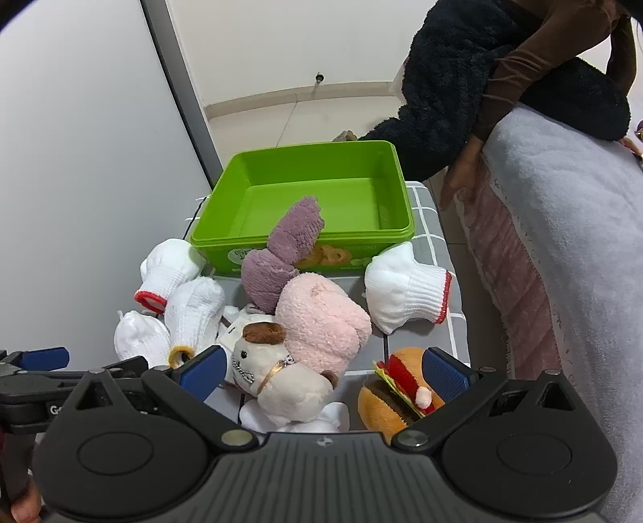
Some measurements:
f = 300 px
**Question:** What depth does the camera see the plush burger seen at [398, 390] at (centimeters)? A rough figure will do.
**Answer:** About 20 centimeters

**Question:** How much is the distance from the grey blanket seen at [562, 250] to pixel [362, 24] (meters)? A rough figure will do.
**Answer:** About 1.47 meters

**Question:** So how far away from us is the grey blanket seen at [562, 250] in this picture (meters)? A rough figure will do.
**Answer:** About 0.24 meters

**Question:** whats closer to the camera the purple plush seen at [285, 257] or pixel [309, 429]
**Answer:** Pixel [309, 429]

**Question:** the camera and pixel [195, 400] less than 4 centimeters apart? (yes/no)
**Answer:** No

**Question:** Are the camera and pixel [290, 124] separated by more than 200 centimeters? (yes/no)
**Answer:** No

